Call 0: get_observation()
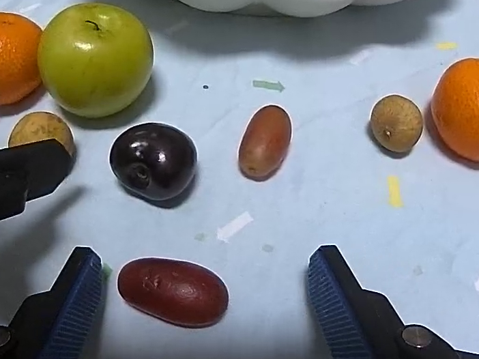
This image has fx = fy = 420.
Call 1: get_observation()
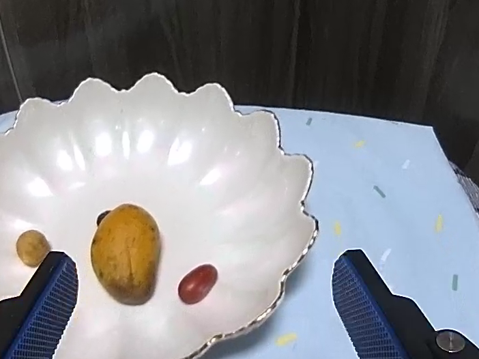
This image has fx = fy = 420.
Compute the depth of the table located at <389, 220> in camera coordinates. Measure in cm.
33.5 centimetres.

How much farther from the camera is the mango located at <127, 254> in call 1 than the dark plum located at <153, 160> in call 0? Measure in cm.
14.0 centimetres.

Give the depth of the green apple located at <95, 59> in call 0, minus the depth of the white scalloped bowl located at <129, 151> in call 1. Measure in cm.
-24.2 centimetres.

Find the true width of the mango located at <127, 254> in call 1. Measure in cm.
5.0 centimetres.

